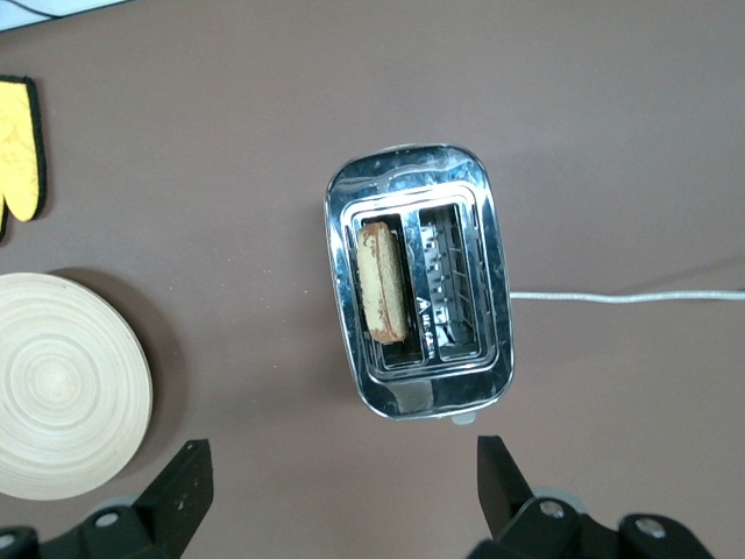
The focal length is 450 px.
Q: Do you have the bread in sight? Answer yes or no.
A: yes
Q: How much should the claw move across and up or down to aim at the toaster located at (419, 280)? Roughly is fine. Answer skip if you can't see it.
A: right by 5 cm, up by 3 cm
